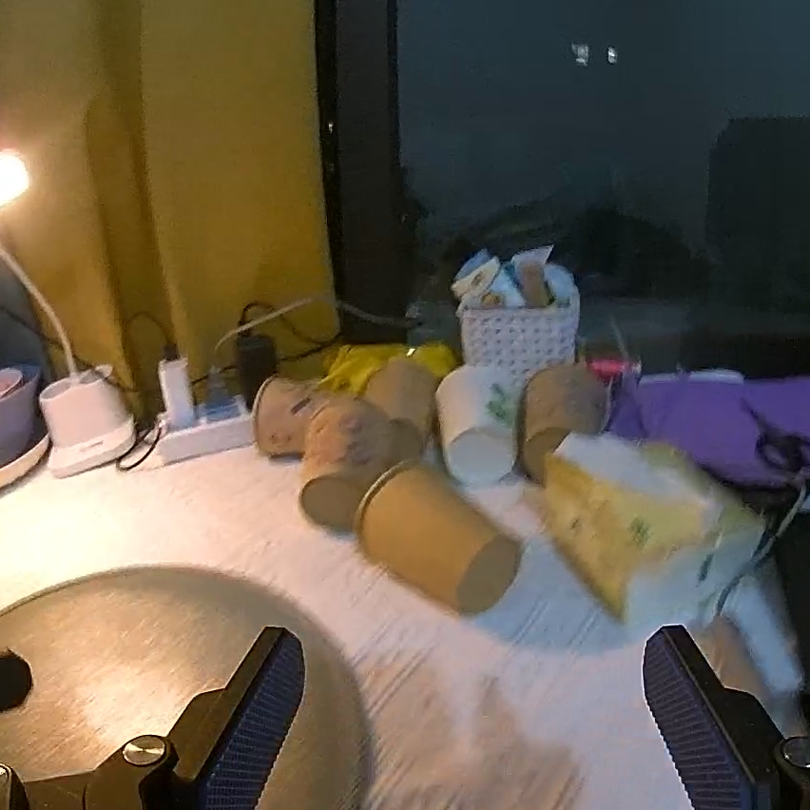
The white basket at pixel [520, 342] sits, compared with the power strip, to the right in the photo.
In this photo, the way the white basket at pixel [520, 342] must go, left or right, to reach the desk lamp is left.
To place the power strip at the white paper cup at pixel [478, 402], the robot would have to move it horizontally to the right in the image.
